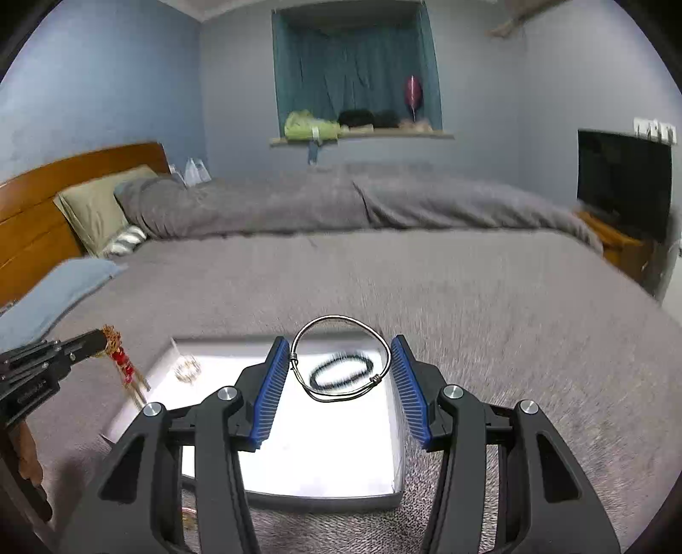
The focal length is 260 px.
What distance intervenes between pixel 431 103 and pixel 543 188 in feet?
3.949

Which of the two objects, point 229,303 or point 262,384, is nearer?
point 262,384

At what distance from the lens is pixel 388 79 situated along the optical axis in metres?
2.136

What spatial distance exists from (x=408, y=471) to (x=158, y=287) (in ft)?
2.084

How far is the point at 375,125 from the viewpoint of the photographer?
202.3 cm

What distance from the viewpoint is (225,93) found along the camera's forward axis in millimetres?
1791

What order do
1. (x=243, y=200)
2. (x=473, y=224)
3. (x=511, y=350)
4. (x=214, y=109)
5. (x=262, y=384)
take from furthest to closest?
(x=214, y=109), (x=243, y=200), (x=473, y=224), (x=511, y=350), (x=262, y=384)

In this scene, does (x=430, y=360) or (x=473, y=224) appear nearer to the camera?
(x=430, y=360)

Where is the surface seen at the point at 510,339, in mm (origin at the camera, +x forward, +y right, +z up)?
(277, 220, -76)

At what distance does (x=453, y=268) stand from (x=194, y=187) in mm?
1299

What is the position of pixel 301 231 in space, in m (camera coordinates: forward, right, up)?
(0.752, -0.105, 0.142)

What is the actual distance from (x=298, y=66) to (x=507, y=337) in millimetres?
2956

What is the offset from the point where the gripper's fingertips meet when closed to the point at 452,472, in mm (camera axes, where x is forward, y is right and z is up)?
(-85, 25, -8)

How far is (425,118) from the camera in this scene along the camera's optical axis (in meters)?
2.091

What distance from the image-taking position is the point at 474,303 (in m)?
0.365

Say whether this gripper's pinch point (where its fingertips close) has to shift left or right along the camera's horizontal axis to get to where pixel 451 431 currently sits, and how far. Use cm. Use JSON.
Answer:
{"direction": "right", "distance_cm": 3.1}

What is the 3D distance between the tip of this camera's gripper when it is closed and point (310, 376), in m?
0.165

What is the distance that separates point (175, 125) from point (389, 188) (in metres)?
1.938

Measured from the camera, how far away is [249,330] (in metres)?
0.370

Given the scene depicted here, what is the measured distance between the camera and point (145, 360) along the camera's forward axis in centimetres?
30.9

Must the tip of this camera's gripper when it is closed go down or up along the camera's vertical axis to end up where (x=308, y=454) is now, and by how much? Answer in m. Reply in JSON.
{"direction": "down", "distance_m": 0.113}

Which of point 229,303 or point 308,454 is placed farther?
point 229,303

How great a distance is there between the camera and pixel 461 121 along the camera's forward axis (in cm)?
178.9

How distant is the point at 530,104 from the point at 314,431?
2.593 meters

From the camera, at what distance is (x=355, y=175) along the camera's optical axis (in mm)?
1099

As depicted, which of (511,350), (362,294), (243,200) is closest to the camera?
(511,350)

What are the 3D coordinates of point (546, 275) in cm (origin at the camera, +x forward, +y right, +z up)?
(39.3, 40.7, 0.8)
